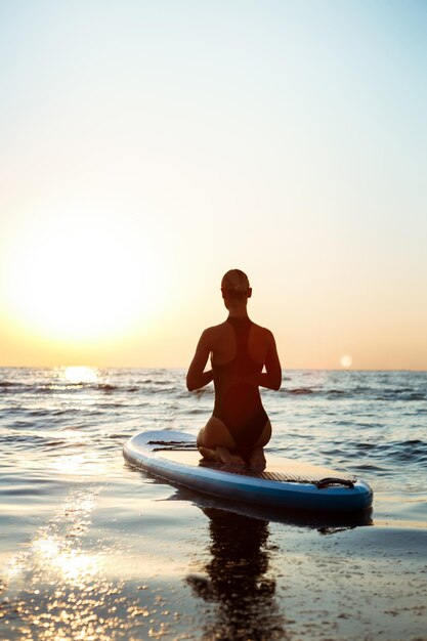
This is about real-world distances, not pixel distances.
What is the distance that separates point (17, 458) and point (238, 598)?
6912mm

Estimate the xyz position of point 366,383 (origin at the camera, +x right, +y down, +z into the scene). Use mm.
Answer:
(14136, 5835, 59438)

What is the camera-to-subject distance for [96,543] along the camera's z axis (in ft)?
14.2

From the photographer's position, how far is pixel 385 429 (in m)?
14.6

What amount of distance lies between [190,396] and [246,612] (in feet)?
93.6

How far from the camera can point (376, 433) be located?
13680 mm

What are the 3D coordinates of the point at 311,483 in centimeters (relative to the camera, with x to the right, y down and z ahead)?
(89, 147, 578)

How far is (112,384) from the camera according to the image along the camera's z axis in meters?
48.8

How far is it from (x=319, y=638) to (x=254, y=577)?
89cm

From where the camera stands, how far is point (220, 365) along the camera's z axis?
20.6 feet

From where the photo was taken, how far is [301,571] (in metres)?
3.68

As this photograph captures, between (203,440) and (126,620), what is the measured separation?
4.05 metres

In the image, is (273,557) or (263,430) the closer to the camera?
(273,557)

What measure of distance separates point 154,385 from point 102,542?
4249cm

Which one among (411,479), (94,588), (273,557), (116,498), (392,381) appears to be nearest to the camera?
(94,588)

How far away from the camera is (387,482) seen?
7.87 m

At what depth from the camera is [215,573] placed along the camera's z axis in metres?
3.58

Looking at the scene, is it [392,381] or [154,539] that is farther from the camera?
[392,381]

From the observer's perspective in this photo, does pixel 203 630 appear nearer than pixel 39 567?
Yes

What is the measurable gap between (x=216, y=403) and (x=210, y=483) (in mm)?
783

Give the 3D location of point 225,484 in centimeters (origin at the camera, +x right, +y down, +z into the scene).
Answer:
(12, 156, 609)

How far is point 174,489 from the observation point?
22.1 feet

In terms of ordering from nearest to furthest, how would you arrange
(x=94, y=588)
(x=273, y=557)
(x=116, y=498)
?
(x=94, y=588) < (x=273, y=557) < (x=116, y=498)
